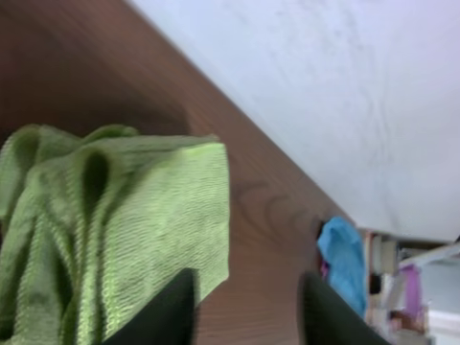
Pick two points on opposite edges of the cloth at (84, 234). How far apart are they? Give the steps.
Actual size: about 14.8 cm
Endpoints: (3, 234), (227, 236)
Apparent size = sqrt((227 - 3)^2 + (236 - 234)^2) = 224 px
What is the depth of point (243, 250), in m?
0.404
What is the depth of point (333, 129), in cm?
50.1
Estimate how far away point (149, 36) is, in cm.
26.2
